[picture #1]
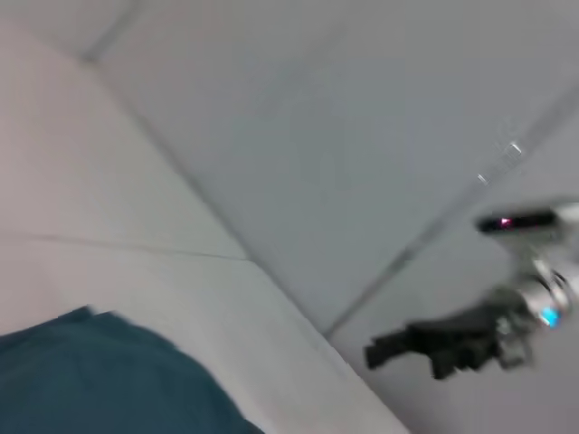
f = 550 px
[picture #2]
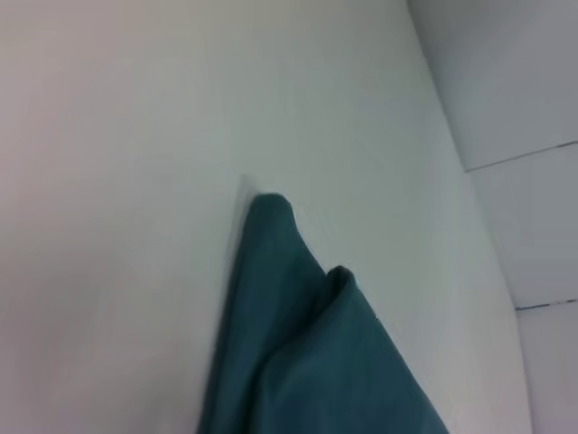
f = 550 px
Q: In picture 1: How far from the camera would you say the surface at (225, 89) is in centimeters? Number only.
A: 103.3
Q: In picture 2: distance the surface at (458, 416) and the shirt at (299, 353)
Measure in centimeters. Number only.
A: 34.7
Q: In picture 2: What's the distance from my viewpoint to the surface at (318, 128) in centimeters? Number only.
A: 37.3
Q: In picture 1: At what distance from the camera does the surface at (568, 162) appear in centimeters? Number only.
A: 78.2
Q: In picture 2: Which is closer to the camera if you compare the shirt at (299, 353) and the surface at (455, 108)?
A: shirt at (299, 353)
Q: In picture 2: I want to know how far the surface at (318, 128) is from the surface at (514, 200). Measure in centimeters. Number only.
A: 76.2
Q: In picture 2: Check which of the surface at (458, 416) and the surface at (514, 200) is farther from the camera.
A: surface at (514, 200)
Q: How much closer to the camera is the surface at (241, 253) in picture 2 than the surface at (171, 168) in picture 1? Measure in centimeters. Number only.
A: 80.2
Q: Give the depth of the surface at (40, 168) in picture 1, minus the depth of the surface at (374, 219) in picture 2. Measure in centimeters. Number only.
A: 20.9
